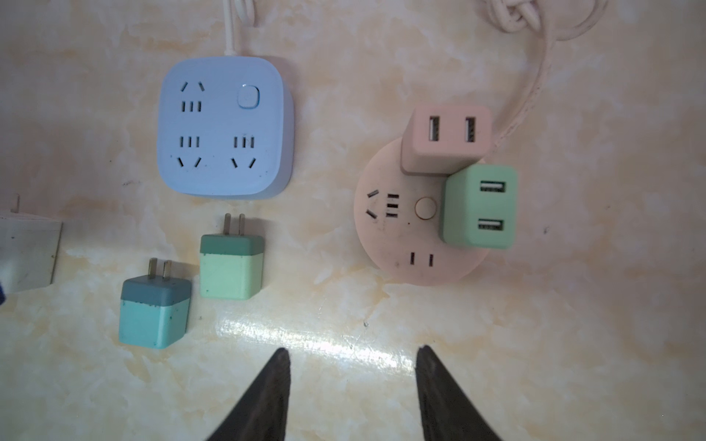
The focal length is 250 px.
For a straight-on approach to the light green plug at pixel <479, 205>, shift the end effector 6.6 cm right and 3.8 cm up.
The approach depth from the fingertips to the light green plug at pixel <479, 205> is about 5.2 cm.
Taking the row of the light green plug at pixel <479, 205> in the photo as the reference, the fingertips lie below it.
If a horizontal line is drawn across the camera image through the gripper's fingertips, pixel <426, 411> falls below it.
